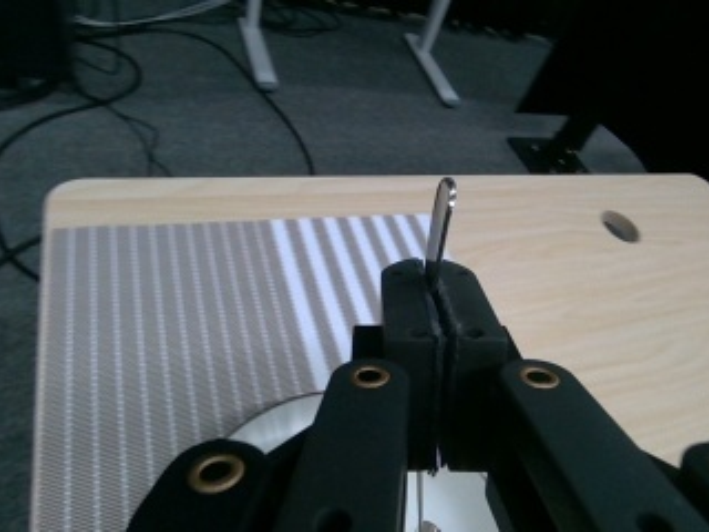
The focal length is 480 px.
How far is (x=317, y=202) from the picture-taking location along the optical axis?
1.401 feet

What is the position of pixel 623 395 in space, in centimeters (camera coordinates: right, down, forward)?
(22.2, 10.7, 38.2)

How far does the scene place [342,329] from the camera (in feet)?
1.16

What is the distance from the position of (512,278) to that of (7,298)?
100.8 cm

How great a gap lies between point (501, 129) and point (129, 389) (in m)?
1.92

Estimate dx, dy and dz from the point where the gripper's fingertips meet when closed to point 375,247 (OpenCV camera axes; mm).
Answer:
(3, -24, 299)

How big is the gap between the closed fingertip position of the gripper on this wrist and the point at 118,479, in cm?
23.1

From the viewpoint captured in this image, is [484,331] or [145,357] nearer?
[484,331]

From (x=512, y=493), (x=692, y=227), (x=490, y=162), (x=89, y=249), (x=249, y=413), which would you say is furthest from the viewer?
(x=490, y=162)

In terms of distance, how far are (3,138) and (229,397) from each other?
1.29 m

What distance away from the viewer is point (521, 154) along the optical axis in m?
1.85

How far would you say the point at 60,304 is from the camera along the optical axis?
313mm

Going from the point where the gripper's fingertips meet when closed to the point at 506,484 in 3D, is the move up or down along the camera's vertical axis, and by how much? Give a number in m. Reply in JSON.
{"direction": "down", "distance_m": 0.025}

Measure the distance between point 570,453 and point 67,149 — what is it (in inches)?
57.86

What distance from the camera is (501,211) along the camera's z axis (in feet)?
1.61

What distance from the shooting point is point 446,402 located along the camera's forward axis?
0.266 feet

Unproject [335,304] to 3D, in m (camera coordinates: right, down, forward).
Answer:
(-0.014, 0.029, 0.365)

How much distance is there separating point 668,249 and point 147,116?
4.570ft

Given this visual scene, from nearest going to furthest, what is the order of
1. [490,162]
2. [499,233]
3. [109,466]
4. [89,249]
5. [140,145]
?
[109,466] → [89,249] → [499,233] → [140,145] → [490,162]

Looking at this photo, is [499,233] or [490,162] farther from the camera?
[490,162]

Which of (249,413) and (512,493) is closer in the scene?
(512,493)

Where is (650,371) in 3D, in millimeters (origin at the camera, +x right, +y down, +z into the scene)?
(261, 93, 407)

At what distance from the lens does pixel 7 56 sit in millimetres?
1291

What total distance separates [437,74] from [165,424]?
2.01m

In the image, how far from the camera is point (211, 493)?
53 mm

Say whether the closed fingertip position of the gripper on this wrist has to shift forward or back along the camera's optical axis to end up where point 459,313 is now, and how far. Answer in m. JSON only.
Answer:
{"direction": "back", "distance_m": 0.027}

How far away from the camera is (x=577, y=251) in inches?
18.98
